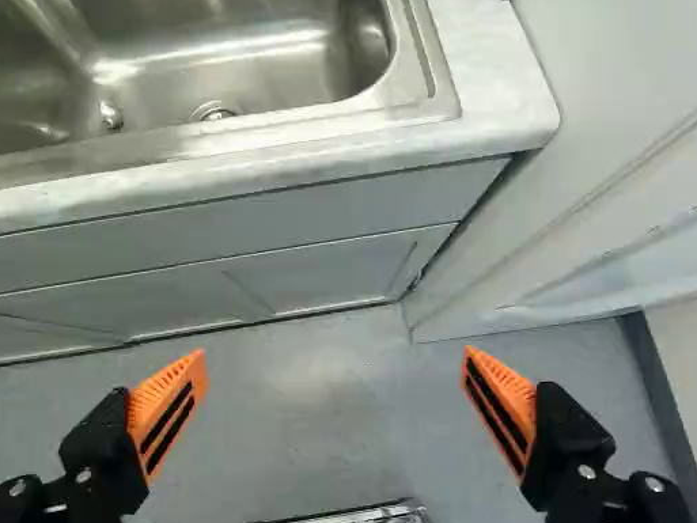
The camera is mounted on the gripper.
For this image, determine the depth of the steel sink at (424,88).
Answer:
It's 13.3 in away.
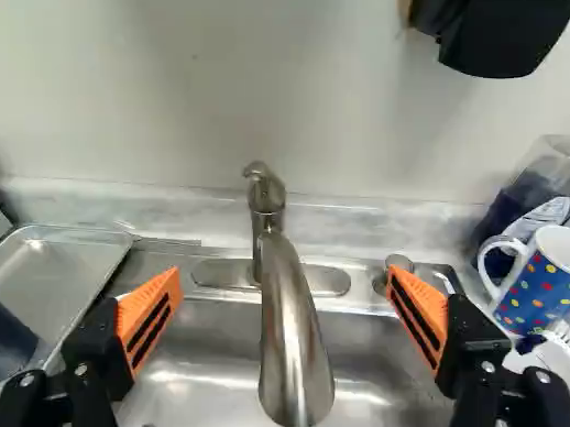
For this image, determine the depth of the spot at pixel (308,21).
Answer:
It's 11.5 in away.
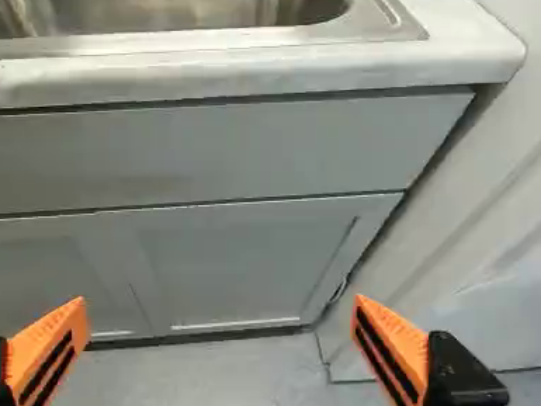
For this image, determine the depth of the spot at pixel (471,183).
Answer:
It's 17.8 in away.
